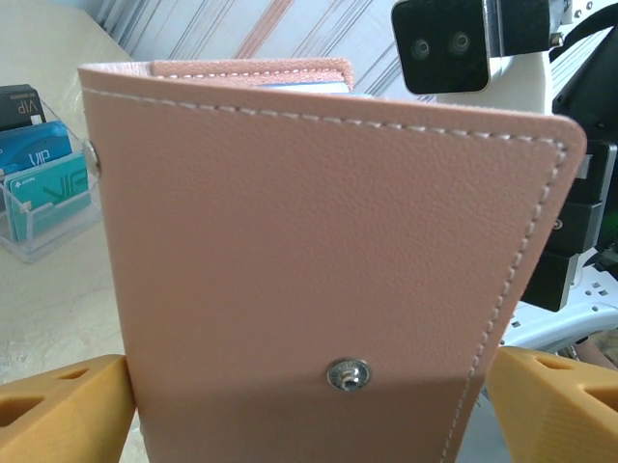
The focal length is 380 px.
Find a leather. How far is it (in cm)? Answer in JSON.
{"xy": [294, 231], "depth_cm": 6.2}
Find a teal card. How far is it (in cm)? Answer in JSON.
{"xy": [52, 188], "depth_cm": 33.0}
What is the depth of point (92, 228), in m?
0.378
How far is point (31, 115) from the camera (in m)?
0.342
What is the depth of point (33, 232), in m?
0.316
